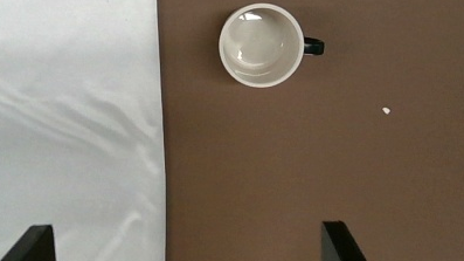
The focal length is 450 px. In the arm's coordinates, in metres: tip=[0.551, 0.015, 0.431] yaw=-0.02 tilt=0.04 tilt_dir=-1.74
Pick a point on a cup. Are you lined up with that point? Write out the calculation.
Cup: at (264, 45)
Where the gripper would land: (209, 60)
Offset right in the image ~ 0.072 m
Offset up in the image ~ 0.020 m
Image right, in the arm's axes = (cos(yaw), sin(yaw)) = (cos(-0.02), sin(-0.02)) = (1.000, -0.020)
Image up, in the arm's axes = (-sin(yaw), cos(yaw)) = (0.020, 1.000)
Move = offset right * image right + offset up * image up = 0.072 * (1.000, -0.020) + 0.020 * (0.020, 1.000) = (0.072, 0.019) m
Target = tip + move = (0.551, 0.015) + (0.072, 0.019) = (0.623, 0.034) m
Distance to move = sqrt(0.072**2 + 0.019**2) = 0.074 m
Lined up (within 0.02 m)? 0.074 >= 0.02, so no
